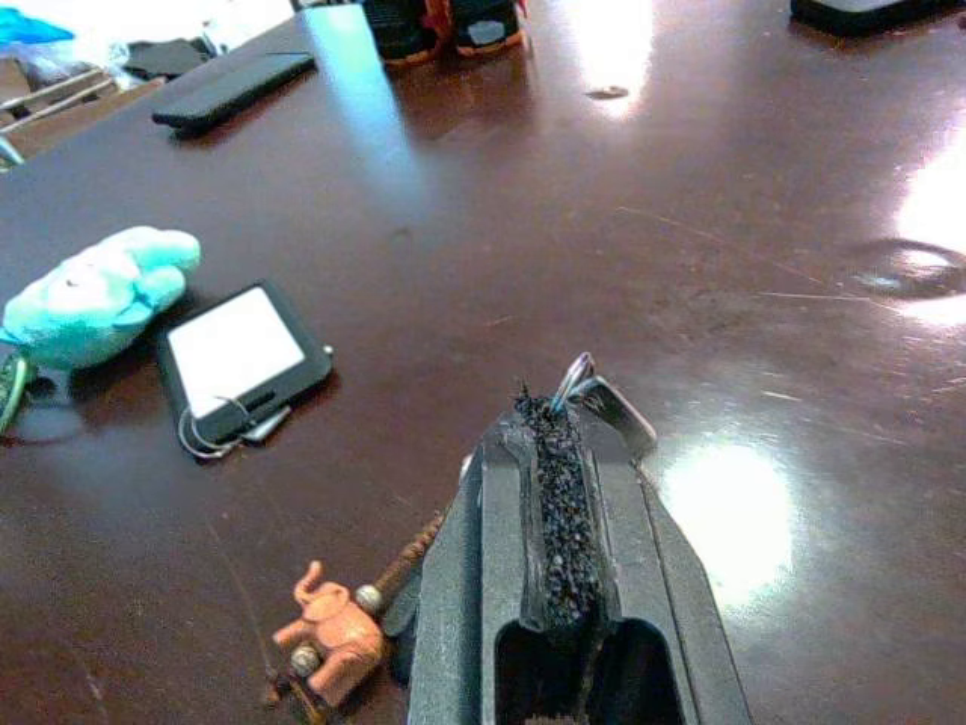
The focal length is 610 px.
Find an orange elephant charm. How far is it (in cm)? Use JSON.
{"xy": [343, 633], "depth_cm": 16.3}
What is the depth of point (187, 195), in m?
0.453
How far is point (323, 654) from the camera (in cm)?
16.4
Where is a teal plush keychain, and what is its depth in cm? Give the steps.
Position in the image: (82, 313)
Edges: (52, 269), (111, 355)
Apparent size = √((111 - 52)² + (355 - 269)²) = 104 px
Real size ≈ 4.9 cm
Distance = focal length · real size / apparent size = 610 · 4.9 / 104 = 28.7 cm
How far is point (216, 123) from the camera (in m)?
0.559
